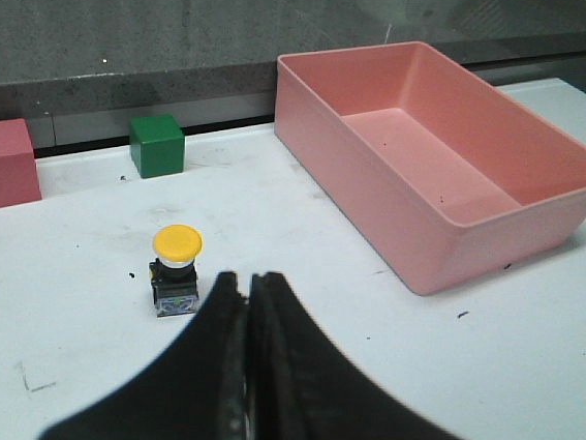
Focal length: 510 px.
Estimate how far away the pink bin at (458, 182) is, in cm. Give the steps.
True size ≈ 32.0 cm
Edge pixels: (348, 48), (529, 254)
Size in the image = √((529 - 348)² + (254 - 48)²) = 274 px
Depth = focal length · true size / size in the image = 510 · 32.0 / 274 = 59.6 cm
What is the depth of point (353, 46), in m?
0.687
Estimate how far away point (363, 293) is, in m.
0.471
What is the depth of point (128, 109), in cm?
57.1
